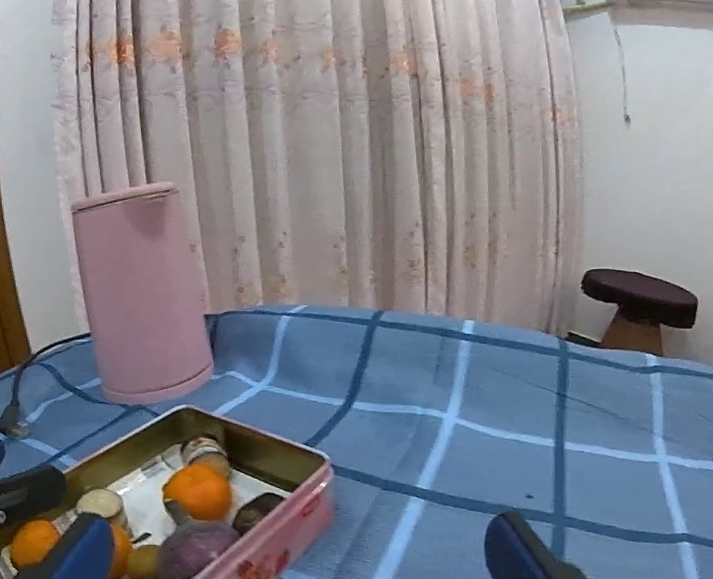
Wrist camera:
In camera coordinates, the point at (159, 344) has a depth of 17.1 inches.
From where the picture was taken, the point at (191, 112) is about 41.9 inches away.
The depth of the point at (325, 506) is 10.1 inches.
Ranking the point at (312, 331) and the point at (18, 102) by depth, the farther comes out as the point at (18, 102).
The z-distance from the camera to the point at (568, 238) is 91.8 inches.
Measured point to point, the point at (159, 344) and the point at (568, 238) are 93.8 inches apart.
